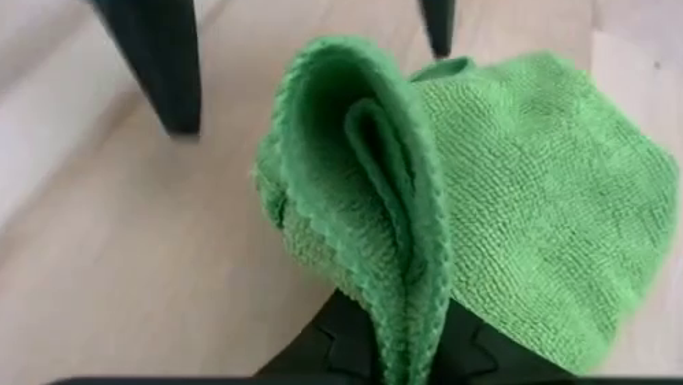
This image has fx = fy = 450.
Operator: Is point (364, 18) at less than 56 centimetres from the camera? Yes or no?
Robot: yes
Operator: What's the range from the camera to point (377, 345)? Roughly is fine. Write numbers in words.
Robot: seven centimetres
Operator: Depth of point (93, 267) from the viewer? Roughly is fine. Write numbers in words.
Robot: fourteen centimetres
